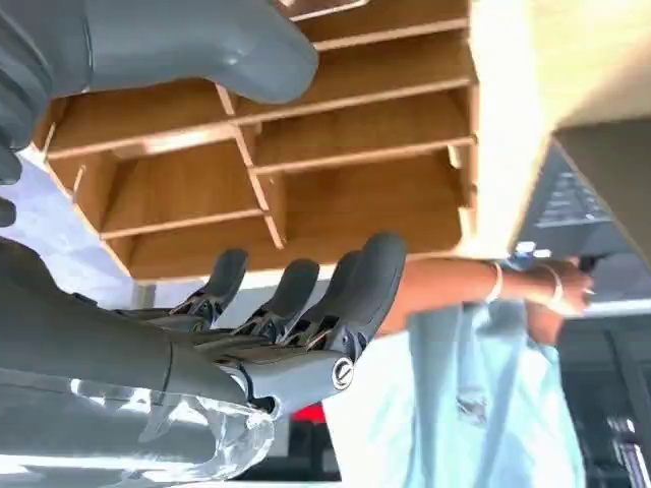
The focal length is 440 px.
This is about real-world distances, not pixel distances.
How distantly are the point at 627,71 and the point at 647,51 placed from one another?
16 mm

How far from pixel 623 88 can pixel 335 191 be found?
22.3 cm

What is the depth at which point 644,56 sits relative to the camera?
28.6cm

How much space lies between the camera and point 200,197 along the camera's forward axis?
23.4 cm

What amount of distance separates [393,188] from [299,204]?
5.3 centimetres

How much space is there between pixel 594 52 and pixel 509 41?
0.189ft

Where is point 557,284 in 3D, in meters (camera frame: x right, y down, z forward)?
(0.310, 0.054, 0.597)

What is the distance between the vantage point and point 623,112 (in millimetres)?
329

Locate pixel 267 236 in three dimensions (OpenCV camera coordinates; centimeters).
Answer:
(-3.3, -0.4, 24.9)

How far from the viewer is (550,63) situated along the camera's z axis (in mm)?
290

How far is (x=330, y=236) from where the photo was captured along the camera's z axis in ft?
0.781

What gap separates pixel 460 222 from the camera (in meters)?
0.223

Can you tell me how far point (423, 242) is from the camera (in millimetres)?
223

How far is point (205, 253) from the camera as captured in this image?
0.835ft

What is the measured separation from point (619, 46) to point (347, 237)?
8.44 inches

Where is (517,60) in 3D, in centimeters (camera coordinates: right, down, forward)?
(12.3, -11.9, 28.7)

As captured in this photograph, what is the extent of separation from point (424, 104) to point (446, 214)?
0.190 ft

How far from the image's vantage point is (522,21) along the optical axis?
263mm
